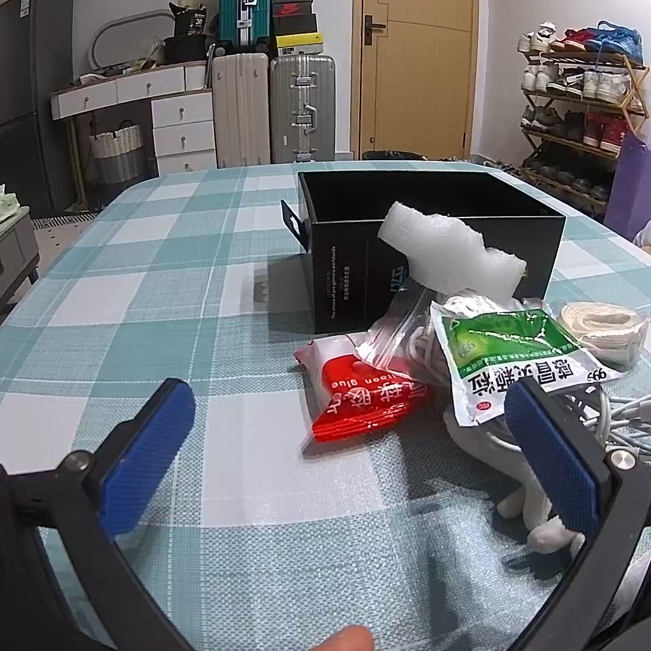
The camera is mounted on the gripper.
Question: Do you know how wide the white foam block is, in cm?
Answer: About 4.0 centimeters, judging by the image.

Question: Does the white foam block or the red packet near (361,398) sit farther from the camera?
Answer: My answer is the white foam block.

Question: Estimate the distance that separates the black box near (284,26) and the white foam block near (448,257). Use cm.
Answer: Roughly 202.7 centimeters in a straight line.

Question: Distance of the black box near (284,26) from the lens, in cm?
Answer: Looks like 166.2 centimeters.

